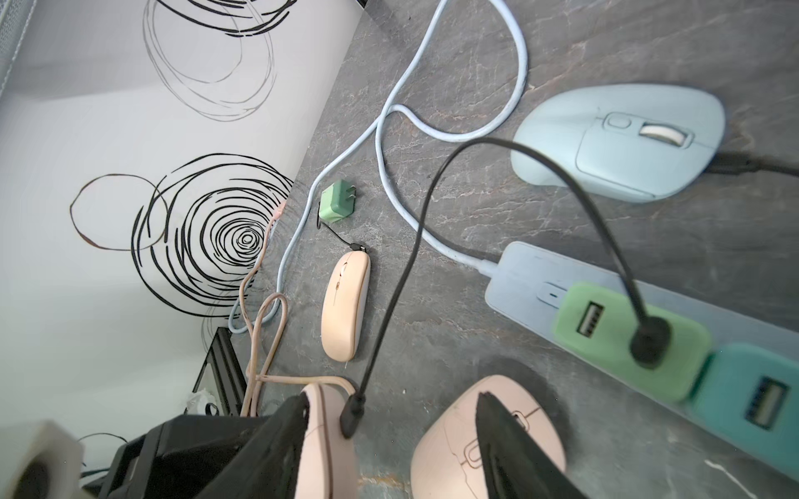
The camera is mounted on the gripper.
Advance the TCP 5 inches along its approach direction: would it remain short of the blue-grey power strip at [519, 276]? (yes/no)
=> no
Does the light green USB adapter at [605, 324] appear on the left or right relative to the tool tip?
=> right
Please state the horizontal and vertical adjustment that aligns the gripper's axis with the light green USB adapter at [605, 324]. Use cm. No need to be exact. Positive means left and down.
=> -8, -2
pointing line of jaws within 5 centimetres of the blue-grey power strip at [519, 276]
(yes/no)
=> no
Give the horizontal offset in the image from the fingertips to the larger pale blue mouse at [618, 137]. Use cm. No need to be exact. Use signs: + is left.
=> -12
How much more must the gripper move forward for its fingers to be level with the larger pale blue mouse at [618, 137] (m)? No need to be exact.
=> 0.10
